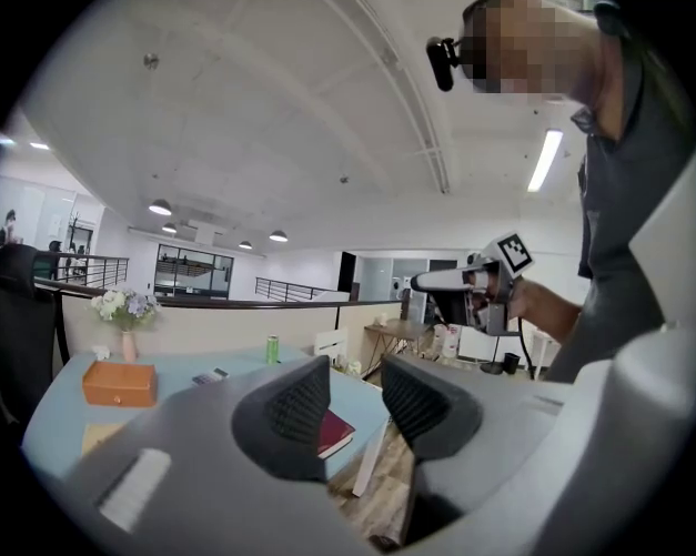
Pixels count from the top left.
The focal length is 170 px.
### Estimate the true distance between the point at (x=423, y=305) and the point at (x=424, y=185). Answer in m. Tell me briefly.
Straight-line distance, the point at (x=423, y=305) to the point at (x=424, y=185): 3.61m.

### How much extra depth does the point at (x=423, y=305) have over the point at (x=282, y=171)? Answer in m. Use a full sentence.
Along the optical axis, the point at (x=423, y=305) lies beyond the point at (x=282, y=171) by 1.87m.

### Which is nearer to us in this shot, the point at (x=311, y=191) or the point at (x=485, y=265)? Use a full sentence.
Comparing the point at (x=311, y=191) and the point at (x=485, y=265), the smaller distance from the camera belongs to the point at (x=485, y=265).

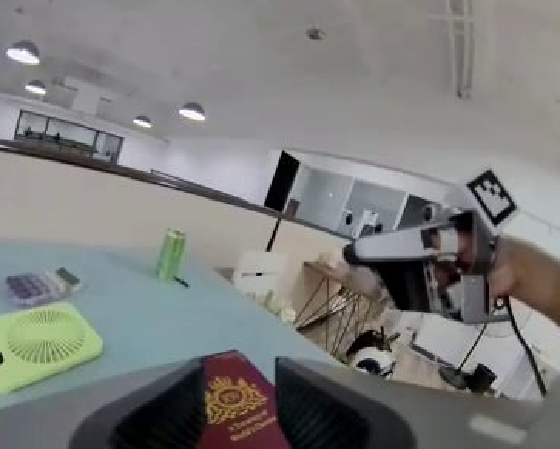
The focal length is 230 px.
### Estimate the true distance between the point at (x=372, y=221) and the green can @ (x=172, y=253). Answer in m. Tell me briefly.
Straight-line distance, the point at (x=372, y=221) to the green can @ (x=172, y=253): 5.40m.

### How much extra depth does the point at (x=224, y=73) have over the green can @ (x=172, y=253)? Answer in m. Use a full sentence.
Along the optical axis, the point at (x=224, y=73) lies beyond the green can @ (x=172, y=253) by 3.73m.

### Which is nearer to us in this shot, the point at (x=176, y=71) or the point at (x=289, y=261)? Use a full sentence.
Comparing the point at (x=176, y=71) and the point at (x=289, y=261), the smaller distance from the camera belongs to the point at (x=289, y=261).

